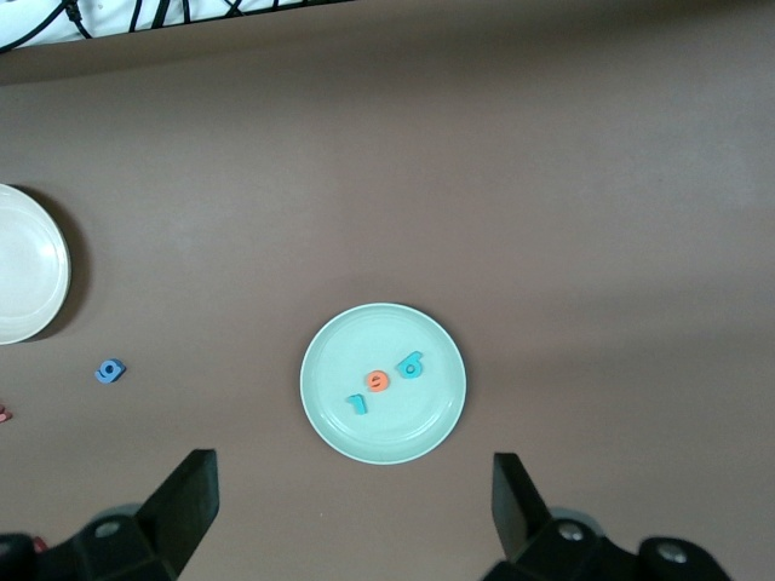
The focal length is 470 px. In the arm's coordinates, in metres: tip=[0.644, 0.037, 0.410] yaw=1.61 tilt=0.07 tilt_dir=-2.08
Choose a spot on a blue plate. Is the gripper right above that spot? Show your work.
Blue plate: at (383, 372)
Where the gripper would land: (398, 315)
Gap right in the image ≈ -0.020 m
Gap up in the image ≈ -0.071 m
Image right, in the arm's axes = (cos(yaw), sin(yaw)) = (cos(1.61), sin(1.61)) = (-0.039, 0.999)
Image up, in the arm's axes = (-sin(yaw), cos(yaw)) = (-0.999, -0.039)
Move = gap right × image right + gap up × image up = -0.020 × (-0.039, 0.999) + (-0.071) × (-0.999, -0.039) = (0.072, -0.017) m
Goal = tip + move = (0.644, 0.037) + (0.072, -0.017) = (0.716, 0.020) m
Distance to move = √(0.072² + (-0.017)²) = 0.074 m
Lined up (within 0.02 m)? 0.074 ≥ 0.02, so no
